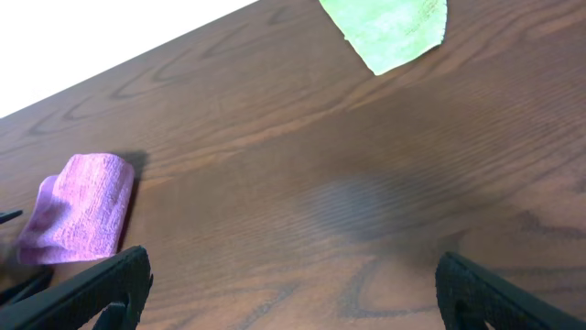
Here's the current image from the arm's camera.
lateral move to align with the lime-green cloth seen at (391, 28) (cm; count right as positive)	13.8
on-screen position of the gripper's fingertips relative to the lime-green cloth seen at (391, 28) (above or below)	below
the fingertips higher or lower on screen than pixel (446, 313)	higher
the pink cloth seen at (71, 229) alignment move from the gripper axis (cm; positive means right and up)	[-27.3, -15.5]
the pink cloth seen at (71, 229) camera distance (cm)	36.5
